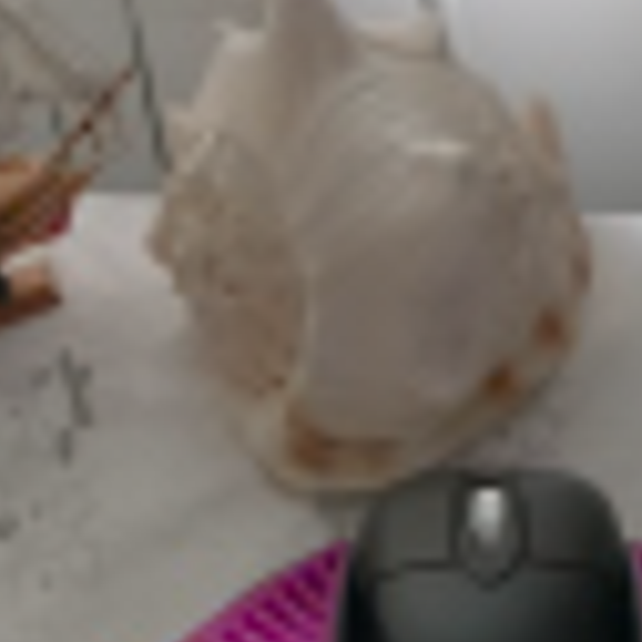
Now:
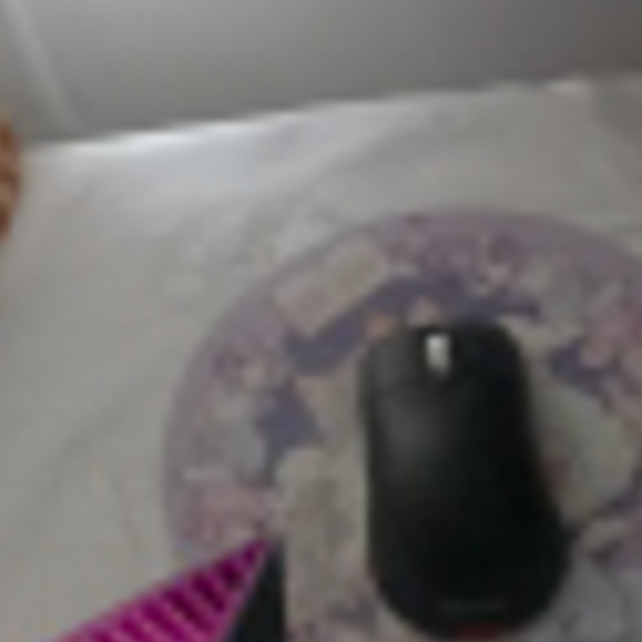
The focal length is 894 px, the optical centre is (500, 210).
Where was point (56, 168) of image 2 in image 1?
[623, 233]
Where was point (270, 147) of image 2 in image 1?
out of view
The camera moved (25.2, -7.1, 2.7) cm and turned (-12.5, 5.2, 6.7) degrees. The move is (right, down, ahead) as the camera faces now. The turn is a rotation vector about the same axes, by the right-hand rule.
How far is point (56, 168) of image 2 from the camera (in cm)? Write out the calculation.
Match in image 1: (623, 233)
Lens distortion: too large to triangulate
Estimated depth ≈ 43.0 cm
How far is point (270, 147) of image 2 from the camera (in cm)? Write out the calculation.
Match in image 1: out of view, so can't triangulate
Estimated depth ≈ 43.4 cm
